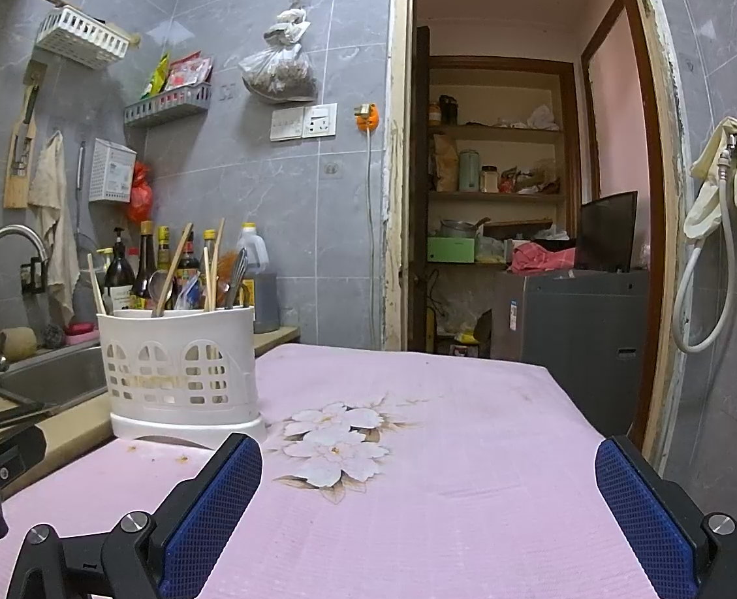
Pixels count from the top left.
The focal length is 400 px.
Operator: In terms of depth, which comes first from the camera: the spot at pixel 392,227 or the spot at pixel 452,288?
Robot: the spot at pixel 392,227
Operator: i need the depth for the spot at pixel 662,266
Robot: about 83.0 cm
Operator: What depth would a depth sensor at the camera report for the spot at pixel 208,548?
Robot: about 7.7 cm
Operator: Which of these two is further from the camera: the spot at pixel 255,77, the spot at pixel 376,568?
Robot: the spot at pixel 255,77
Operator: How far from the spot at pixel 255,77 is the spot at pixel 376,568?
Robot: about 98.8 cm
